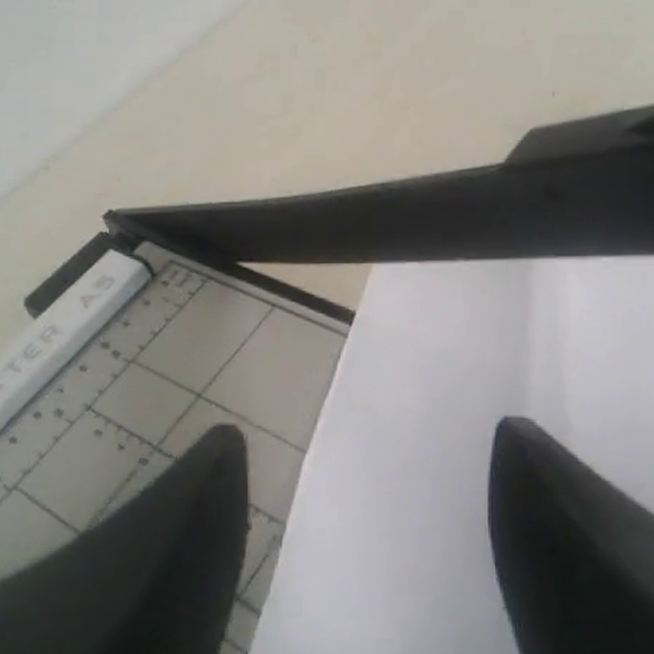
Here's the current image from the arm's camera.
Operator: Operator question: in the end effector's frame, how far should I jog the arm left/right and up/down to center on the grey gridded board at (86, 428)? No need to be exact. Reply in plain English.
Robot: It's 9 cm to the left and 4 cm down in the gripper's frame.
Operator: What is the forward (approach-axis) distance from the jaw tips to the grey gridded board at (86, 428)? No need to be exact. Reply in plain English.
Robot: 9 cm.
